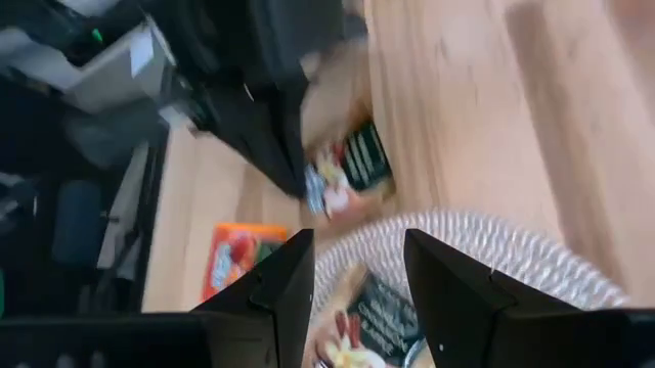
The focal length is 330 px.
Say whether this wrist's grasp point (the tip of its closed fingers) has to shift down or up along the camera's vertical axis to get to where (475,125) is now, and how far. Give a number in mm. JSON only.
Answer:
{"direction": "up", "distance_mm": 51}

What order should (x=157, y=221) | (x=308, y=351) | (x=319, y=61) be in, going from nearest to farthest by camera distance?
(x=308, y=351), (x=319, y=61), (x=157, y=221)

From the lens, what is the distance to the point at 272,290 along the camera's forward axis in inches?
2.53

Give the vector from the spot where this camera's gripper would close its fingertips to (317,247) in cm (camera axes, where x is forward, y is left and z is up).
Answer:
(10.2, 2.1, -2.2)

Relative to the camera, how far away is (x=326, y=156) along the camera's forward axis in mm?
229

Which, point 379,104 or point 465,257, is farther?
point 379,104

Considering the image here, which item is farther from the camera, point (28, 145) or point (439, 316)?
point (28, 145)

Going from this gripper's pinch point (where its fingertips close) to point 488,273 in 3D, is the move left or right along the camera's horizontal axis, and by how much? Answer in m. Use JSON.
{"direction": "right", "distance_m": 0.023}

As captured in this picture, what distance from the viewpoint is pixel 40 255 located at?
40.30 inches

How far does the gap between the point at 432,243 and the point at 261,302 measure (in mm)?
51

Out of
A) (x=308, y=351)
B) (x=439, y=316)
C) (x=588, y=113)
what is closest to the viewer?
(x=439, y=316)

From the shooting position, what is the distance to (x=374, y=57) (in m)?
0.24

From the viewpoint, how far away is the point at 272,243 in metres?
0.23

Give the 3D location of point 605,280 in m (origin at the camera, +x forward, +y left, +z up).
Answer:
(0.136, -0.113, -0.040)

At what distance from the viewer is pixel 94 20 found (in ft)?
1.63

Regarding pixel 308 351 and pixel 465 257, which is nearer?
pixel 465 257

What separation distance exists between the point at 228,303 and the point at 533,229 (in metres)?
0.15

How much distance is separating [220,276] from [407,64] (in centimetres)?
20.0

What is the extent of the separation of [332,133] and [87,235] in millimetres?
1250

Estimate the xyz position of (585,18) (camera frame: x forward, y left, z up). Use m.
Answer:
(0.172, -0.132, 0.087)

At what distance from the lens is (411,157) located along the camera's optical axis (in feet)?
0.65

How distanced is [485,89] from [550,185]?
0.213ft

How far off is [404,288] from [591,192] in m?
0.10

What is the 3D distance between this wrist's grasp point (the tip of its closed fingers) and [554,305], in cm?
5.8

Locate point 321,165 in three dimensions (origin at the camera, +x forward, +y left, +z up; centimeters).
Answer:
(22.9, 0.9, 1.3)

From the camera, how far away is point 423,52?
217 millimetres

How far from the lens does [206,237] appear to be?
0.27 meters
